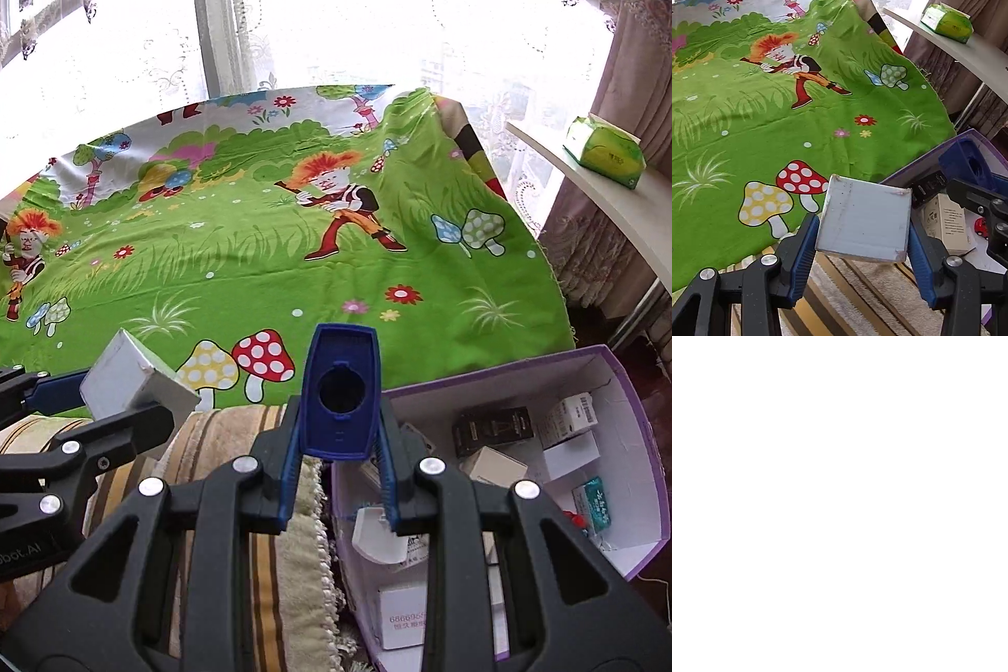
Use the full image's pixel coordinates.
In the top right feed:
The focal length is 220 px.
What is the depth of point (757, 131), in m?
0.28
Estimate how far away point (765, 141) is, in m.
0.28
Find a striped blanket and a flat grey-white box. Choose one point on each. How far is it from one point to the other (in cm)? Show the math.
Striped blanket: at (864, 303), depth ≈ 12.7 cm
Flat grey-white box: at (864, 221), depth ≈ 10.3 cm
Gap across the image ≈ 6.8 cm
Depth gap = 12.7 - 10.3 = 2.4 cm
Distance = √(gap across the image² + depth gap²) = √(6.8² + 2.4²) = 7.2 cm
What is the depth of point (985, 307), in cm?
20.8
